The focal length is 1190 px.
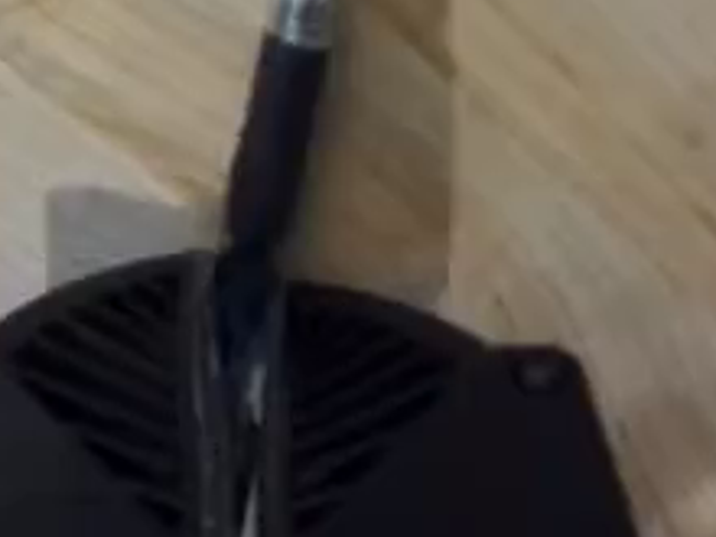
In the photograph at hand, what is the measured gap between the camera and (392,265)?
0.685 ft

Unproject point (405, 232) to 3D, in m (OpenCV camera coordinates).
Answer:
(0.008, -0.006, 0.207)

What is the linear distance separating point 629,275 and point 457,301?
30 mm

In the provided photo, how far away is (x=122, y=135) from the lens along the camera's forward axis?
19.5cm

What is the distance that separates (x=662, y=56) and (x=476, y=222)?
0.04 metres

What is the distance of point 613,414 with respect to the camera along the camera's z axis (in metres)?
0.23

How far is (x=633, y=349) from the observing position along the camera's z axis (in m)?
0.22

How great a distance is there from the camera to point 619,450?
22.9 centimetres

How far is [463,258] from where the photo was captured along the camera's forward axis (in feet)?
0.69

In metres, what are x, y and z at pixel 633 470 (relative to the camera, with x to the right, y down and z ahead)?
(0.050, 0.037, 0.230)

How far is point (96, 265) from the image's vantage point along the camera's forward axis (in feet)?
0.67

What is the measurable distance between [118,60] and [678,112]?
92mm

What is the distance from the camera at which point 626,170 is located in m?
0.20

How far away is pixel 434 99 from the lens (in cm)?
19.6

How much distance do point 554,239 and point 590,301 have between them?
1.4 cm

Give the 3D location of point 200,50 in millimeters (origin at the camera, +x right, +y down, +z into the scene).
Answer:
(-26, -35, 190)
